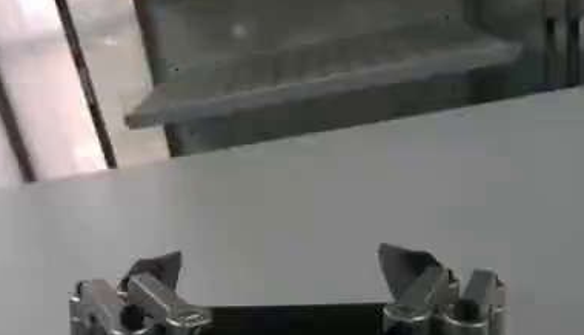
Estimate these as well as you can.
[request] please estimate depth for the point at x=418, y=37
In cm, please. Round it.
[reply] Approx. 133 cm.
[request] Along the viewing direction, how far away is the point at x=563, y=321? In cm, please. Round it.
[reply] Approx. 28 cm.
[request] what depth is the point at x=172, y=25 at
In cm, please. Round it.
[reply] Approx. 148 cm.
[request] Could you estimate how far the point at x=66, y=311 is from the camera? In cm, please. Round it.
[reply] Approx. 37 cm.
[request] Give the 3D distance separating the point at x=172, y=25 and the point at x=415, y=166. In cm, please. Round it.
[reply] Approx. 117 cm.
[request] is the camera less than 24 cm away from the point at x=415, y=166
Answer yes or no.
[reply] No.
